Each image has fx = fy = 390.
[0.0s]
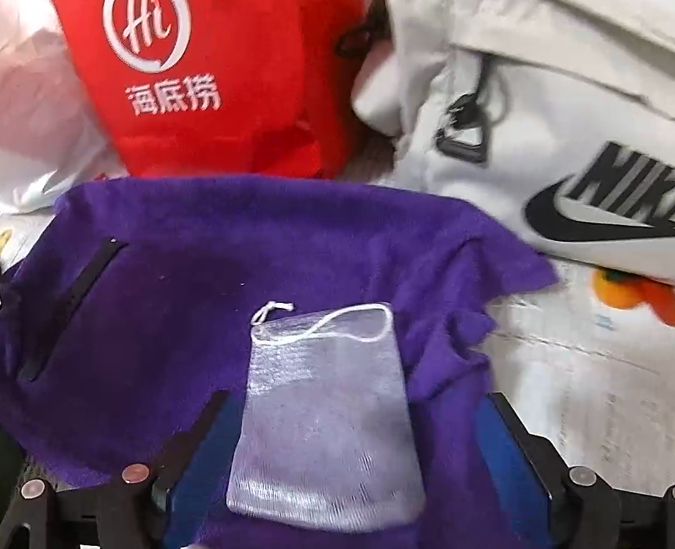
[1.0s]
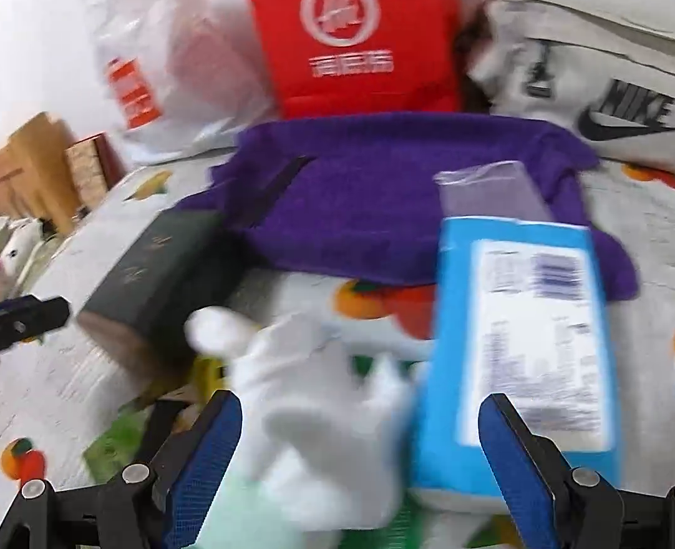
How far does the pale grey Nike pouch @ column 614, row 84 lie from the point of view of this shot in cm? 27.9
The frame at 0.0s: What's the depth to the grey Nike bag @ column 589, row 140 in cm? 16.3
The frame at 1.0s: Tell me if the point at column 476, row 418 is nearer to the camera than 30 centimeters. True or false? True.
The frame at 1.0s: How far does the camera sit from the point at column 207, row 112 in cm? 44.5
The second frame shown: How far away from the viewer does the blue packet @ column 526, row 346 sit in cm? 15.3
